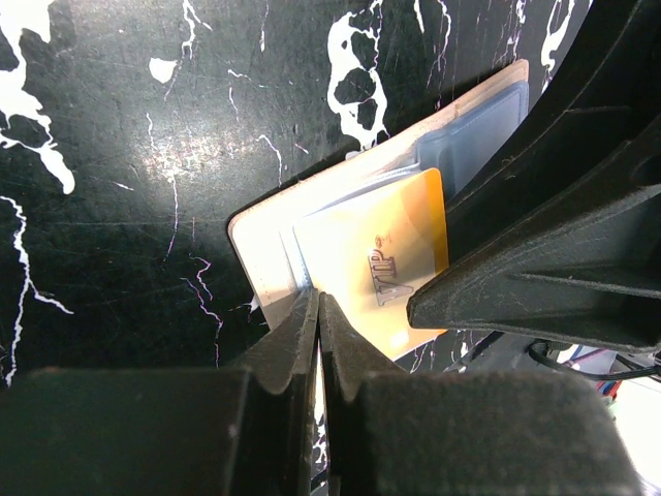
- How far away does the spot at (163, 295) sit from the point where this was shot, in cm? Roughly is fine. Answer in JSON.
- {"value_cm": 12}
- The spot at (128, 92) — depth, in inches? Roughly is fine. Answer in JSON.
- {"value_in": 4}
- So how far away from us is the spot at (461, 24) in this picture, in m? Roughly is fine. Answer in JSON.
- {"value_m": 0.15}
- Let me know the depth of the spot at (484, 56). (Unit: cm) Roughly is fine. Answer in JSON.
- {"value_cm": 17}
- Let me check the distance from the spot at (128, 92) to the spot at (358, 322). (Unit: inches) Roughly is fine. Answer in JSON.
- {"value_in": 4}
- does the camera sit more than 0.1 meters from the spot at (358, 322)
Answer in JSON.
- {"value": true}
